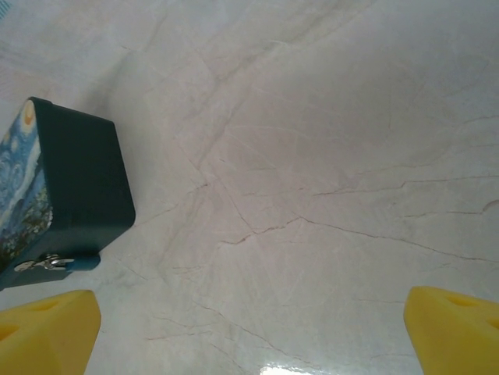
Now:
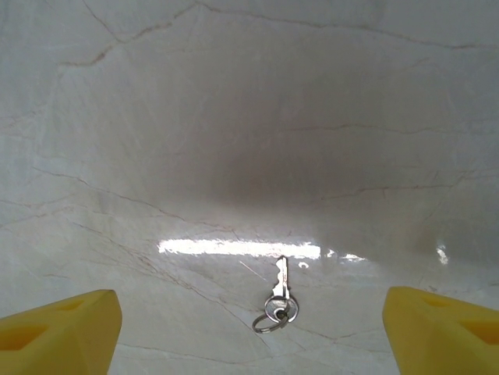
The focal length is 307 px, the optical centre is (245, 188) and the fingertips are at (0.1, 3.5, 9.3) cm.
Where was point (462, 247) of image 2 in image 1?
out of view
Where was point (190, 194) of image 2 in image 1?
[290, 335]
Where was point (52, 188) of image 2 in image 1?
[201, 316]
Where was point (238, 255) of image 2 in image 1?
out of view
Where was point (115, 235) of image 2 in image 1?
[236, 358]
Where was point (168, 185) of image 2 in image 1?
[276, 326]
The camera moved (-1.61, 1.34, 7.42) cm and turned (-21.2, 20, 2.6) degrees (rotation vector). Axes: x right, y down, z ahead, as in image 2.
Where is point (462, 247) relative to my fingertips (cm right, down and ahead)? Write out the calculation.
In image 1: out of view, so can't triangulate
Depth by eye ≈ 10.5 cm
Right of the camera = (x - centre x) · depth / focal length = (462 - 245) · 10.5 / 307 = 7.4 cm
Down from the camera = (y - centre y) · depth / focal length = (247 - 188) · 10.5 / 307 = 2.0 cm
From the fingertips = (right, down, depth) - fingertips = (7.4, 2.0, 10.5) - (0.1, 3.5, 9.3) = (7.3, -1.5, 1.2) cm
Is that point where the fingertips would close? no
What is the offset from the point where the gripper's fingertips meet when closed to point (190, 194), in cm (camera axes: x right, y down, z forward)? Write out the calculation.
In image 1: (290, 335)
Lens distortion: small
Corrected for the turn = (290, 335) rotated by (21.2, -20, -2.6) degrees = (185, 212)
Parallax in y = 212 - 194 = 18 px
Pixels from centre = 212 - 188 = 24 px
Depth = (focal length · move down - pixels from centre · move ahead) / parallax = (307 · 1.34 - 24 · 7.42) / 18 = (411.38 - 178.08) / 18 = 233.3 / 18 = 13.0 cm
Right of the camera = (x - centre x) · depth / focal length = (190 - 245) · 13.0 / 307 = -2.3 cm
Down from the camera = (y - centre y) · depth / focal length = (194 - 188) · 13.0 / 307 = 0.3 cm
From the fingertips = (right, down, depth) - fingertips = (-2.3, 0.3, 13.0) - (0.1, 3.5, 9.3) = (-2.4, -3.2, 3.7) cm
Is that point where the fingertips would close? no
